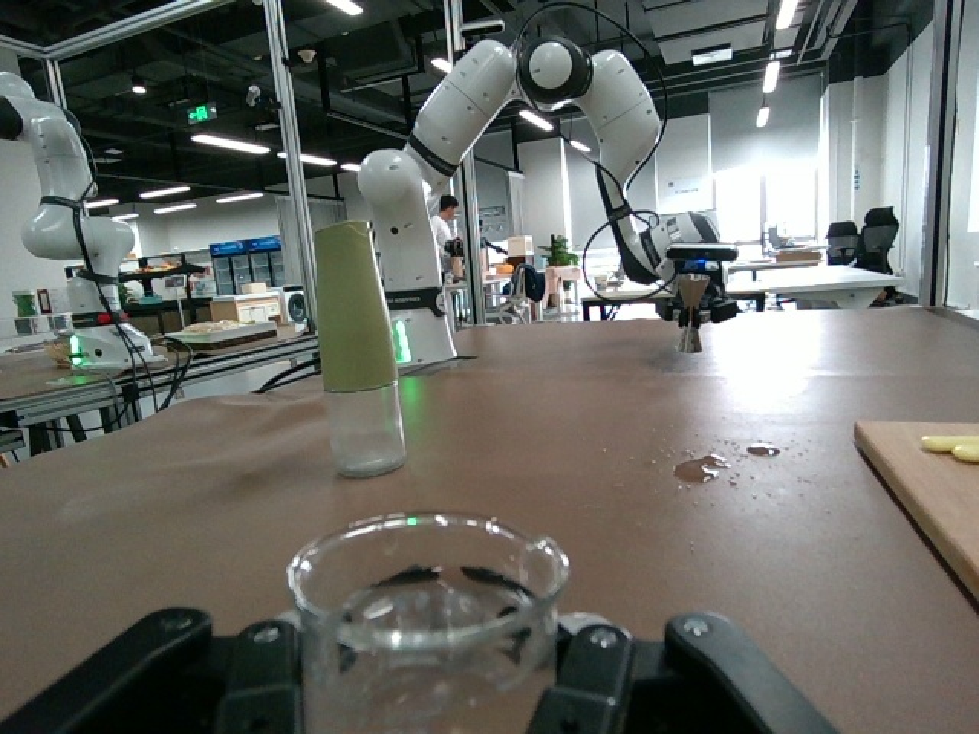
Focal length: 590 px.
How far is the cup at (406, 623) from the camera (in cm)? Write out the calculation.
Physical size ~ 5.1 cm
Opposite edges: (300, 623), (556, 623)
Size in the image = 556 - 300 = 256 px
Depth = focal length * physical size / size in the image = 590 * 5.1 / 256 = 11.8 cm
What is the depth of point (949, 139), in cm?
126.7
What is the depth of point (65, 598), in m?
0.37
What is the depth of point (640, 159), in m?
1.01
